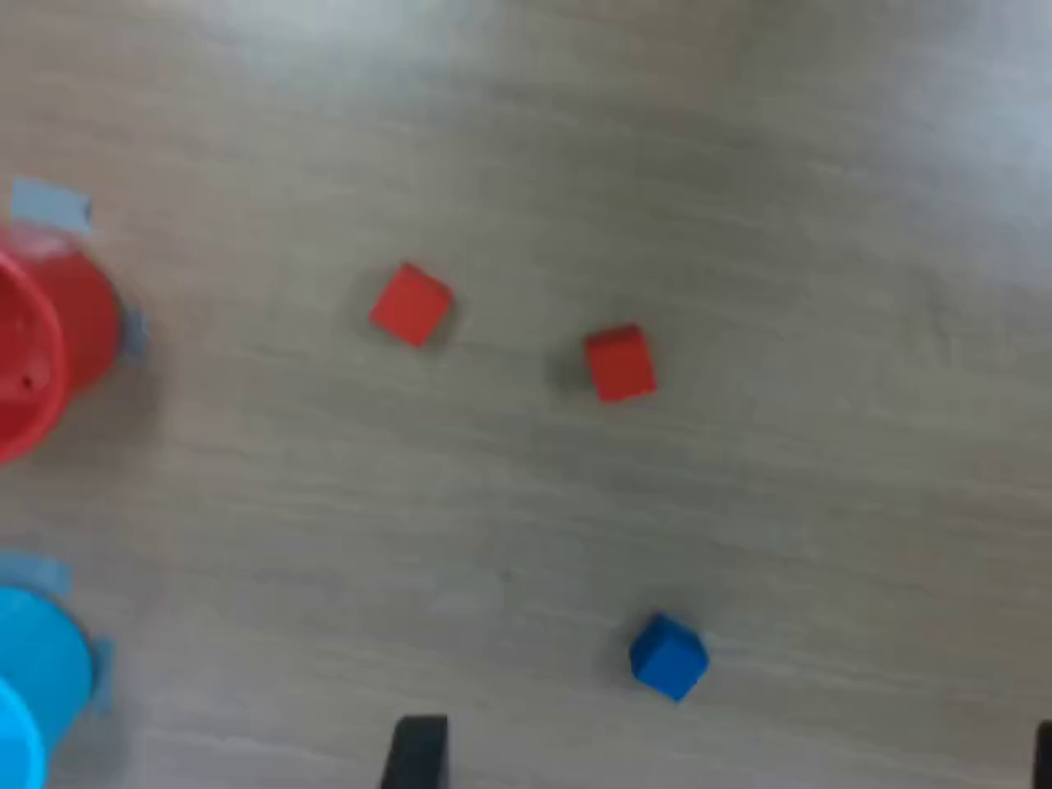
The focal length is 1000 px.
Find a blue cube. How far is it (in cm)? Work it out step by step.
Position in the image: (669, 658)
Endpoints: (637, 637), (699, 678)
Size in the image = √((699 − 637)² + (678 − 637)²) = 74 px
Physical size ≈ 3.4 cm
Distance = focal length × physical size / size in the image = 1000 × 3.4 / 74 = 45.9 cm
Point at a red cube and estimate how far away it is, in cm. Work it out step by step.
Position in the image: (415, 303)
Endpoints: (395, 334), (431, 276)
Size in the image = √((431 − 395)² + (334 − 276)²) = 68 px
Physical size ≈ 2.8 cm
Distance = focal length × physical size / size in the image = 1000 × 2.8 / 68 = 41.2 cm
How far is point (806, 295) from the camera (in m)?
0.441
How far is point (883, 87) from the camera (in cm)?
41.8
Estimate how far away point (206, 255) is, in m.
0.437
